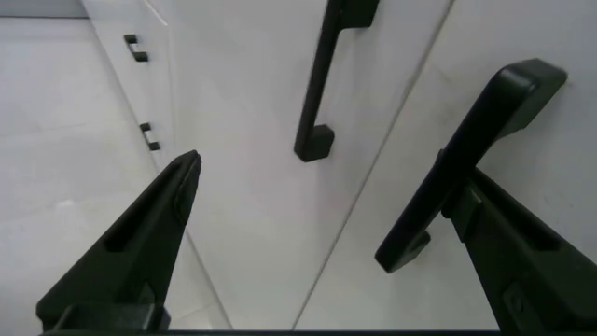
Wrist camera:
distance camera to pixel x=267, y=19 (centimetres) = 19
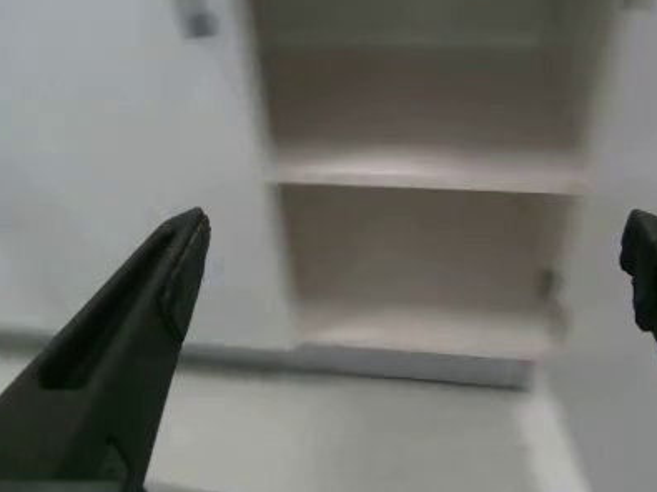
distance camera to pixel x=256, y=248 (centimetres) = 70
